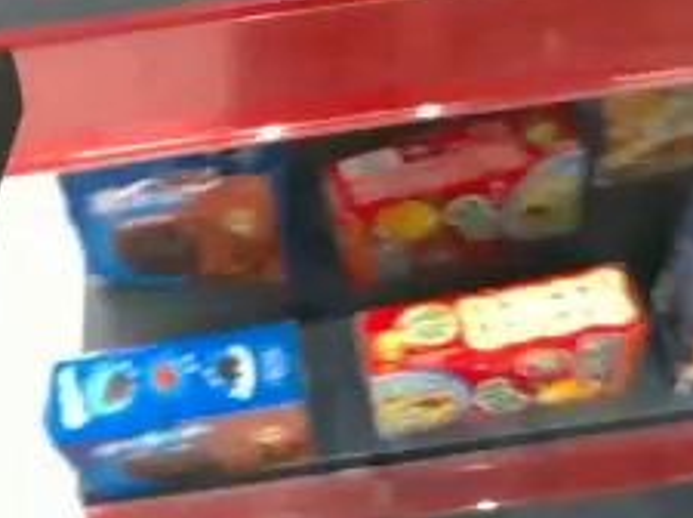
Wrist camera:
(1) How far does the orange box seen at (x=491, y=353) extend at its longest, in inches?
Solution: Approximately 5.5 in.
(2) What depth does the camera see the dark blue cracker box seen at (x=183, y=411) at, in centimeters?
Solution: The camera is 49.3 cm from the dark blue cracker box seen at (x=183, y=411).
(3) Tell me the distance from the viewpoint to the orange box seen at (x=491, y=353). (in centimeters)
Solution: The camera is 50.5 cm from the orange box seen at (x=491, y=353).
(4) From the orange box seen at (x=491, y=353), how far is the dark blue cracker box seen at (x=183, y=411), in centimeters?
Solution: About 15.6 cm, straight-line.
